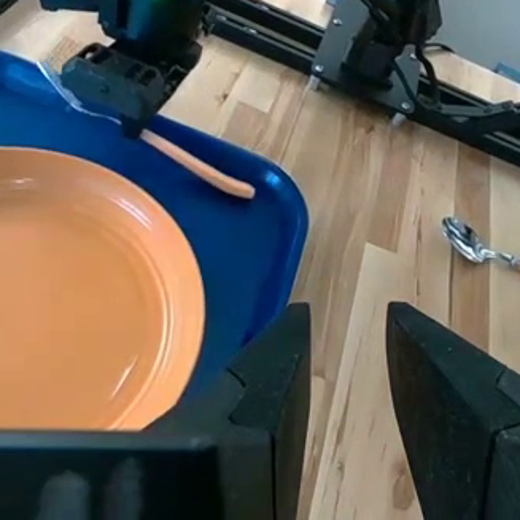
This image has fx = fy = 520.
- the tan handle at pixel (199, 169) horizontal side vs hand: Left
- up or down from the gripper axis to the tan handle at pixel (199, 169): Down
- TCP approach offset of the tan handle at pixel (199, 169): 35 centimetres
